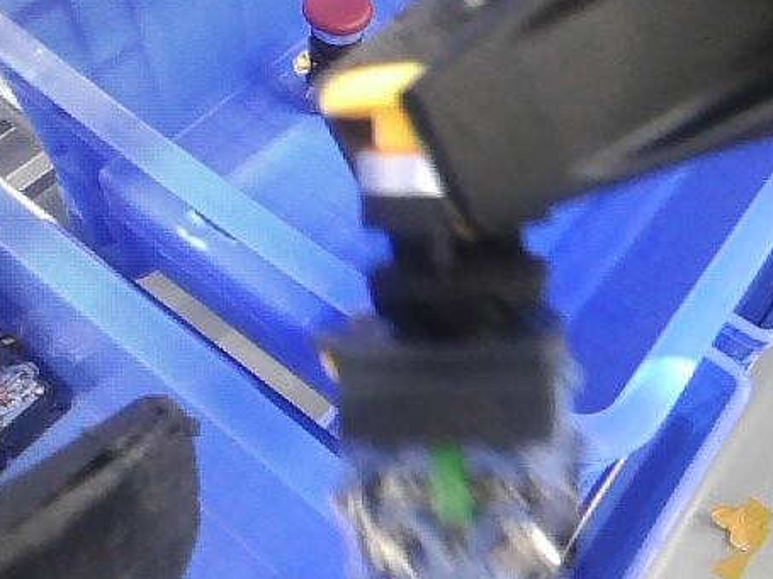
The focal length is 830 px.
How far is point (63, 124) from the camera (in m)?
0.311
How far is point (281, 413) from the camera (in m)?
0.245
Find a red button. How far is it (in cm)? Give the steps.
Location: (338, 7)
Endpoints: (303, 9), (372, 9)
Apparent size = 372 - 303 = 69 px
Physical size ~ 3.7 cm
Depth = focal length * physical size / apparent size = 830 * 3.7 / 69 = 44.5 cm
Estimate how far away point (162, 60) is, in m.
0.444
